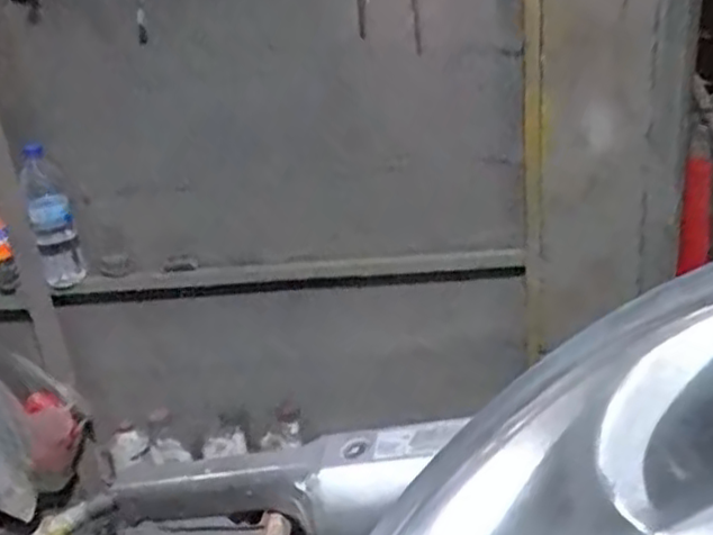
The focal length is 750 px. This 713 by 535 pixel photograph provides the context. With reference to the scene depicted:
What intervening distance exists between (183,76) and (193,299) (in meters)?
0.401

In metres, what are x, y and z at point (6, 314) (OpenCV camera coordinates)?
(-0.625, 0.083, 1.332)

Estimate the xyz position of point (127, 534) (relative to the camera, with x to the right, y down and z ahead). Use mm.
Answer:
(-450, 525, 1467)

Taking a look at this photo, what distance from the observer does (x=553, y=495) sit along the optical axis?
15.25 inches

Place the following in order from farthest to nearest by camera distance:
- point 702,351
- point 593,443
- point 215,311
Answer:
1. point 215,311
2. point 593,443
3. point 702,351

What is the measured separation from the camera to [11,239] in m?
1.272

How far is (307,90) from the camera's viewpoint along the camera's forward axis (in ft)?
4.117

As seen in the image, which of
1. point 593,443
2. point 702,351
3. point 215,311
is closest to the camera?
point 702,351

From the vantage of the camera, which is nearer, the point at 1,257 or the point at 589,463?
the point at 589,463

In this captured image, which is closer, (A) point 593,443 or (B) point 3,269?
(A) point 593,443

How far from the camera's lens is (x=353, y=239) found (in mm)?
1313

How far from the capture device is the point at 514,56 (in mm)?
1202

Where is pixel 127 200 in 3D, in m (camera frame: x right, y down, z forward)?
(-0.406, -0.119, 1.325)

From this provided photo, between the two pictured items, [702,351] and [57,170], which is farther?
[57,170]

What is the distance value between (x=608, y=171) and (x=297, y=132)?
0.515 meters

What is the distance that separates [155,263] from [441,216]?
1.715ft

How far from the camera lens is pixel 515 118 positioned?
125.4 centimetres

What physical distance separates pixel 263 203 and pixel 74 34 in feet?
1.362

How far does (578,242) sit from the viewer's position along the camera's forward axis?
4.105 feet

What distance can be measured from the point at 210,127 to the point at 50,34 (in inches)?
11.92

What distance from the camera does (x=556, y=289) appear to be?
1.285m

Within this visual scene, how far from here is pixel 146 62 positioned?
1230 millimetres

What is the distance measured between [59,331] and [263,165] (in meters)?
0.488
